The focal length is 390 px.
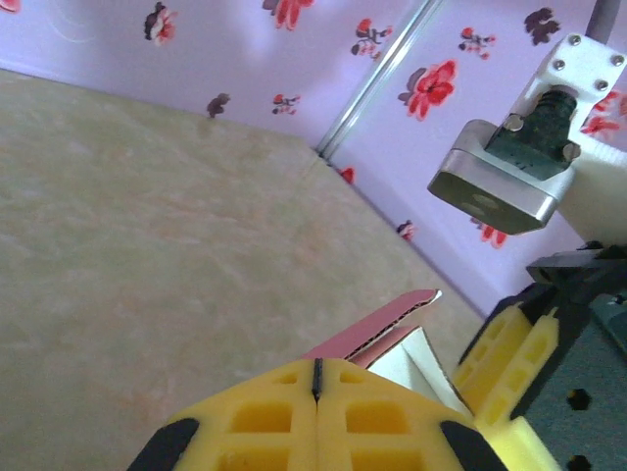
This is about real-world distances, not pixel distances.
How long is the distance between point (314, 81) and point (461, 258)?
1.371ft

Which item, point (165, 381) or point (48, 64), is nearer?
point (165, 381)

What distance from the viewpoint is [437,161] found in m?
0.727

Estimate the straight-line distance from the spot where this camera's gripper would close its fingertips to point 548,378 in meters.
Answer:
0.066

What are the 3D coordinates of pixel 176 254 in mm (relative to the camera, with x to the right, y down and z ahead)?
(-112, 16, 314)

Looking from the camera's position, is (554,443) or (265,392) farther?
(554,443)

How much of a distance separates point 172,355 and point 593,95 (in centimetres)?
24.7

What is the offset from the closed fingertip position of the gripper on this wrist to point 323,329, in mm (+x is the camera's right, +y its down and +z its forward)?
(8, 57, 259)

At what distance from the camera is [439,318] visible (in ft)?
1.699

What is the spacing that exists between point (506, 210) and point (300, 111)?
0.618 meters

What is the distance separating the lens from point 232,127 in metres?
0.597

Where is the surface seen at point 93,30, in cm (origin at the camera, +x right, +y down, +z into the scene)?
(-22.6, -20.9, 39.1)

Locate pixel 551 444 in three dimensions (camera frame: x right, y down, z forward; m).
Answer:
(0.065, 0.057, 0.104)

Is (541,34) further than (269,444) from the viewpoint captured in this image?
Yes

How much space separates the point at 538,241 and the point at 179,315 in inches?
23.86

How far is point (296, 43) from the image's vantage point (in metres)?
0.581

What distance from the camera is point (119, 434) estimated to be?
19.3 centimetres

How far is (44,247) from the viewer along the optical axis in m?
0.247

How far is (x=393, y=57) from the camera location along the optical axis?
29.25 inches

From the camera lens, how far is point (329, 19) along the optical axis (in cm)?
58.9

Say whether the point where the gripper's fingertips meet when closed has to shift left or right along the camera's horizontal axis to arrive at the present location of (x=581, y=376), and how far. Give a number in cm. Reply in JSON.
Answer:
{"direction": "right", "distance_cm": 7.2}

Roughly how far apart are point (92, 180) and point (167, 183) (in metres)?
0.073

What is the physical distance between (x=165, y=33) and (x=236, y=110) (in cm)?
17.3

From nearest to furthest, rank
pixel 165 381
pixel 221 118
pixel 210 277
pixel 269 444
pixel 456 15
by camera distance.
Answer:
pixel 269 444
pixel 165 381
pixel 210 277
pixel 221 118
pixel 456 15

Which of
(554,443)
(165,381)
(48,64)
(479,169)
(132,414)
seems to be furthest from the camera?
(48,64)

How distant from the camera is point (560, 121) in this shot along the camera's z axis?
4.62 inches

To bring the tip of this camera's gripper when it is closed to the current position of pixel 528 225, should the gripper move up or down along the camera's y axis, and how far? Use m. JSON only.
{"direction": "up", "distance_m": 0.033}
